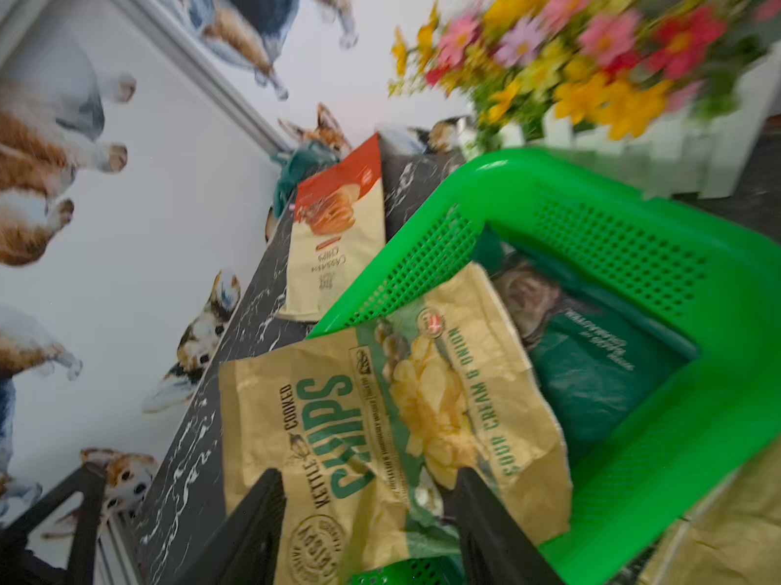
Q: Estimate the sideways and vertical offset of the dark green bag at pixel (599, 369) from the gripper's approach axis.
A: The gripper should go 18.3 cm to the right and 7.9 cm down.
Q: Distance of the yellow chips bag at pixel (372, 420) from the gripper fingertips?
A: About 18.2 cm.
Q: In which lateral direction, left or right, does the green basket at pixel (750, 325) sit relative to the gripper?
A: I'm going with right.
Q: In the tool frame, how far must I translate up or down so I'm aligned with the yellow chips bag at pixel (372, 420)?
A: Move 11.9 cm down.
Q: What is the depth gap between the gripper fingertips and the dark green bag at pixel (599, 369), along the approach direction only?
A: About 15.1 cm along the axis.
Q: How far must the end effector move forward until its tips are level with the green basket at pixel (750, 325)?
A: Estimated 10.2 cm.
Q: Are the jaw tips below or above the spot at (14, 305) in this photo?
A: The jaw tips appear below the spot at (14, 305) in the photo.
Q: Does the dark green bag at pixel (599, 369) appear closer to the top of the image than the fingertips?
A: Yes.
